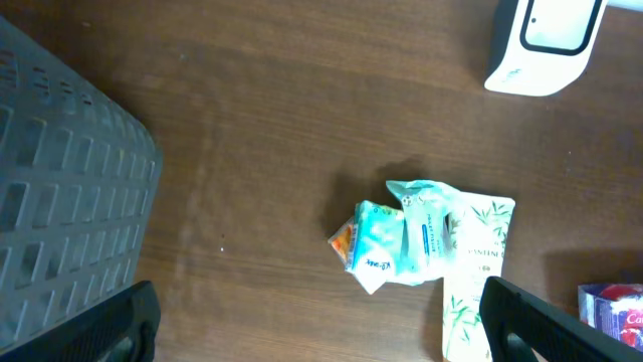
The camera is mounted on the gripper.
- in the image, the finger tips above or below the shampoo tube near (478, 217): Below.
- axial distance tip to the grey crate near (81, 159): 6 in.
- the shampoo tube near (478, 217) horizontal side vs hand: Right.
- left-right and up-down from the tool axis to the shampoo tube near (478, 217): Right 7 in / down 5 in.
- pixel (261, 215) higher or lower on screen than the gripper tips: Higher.
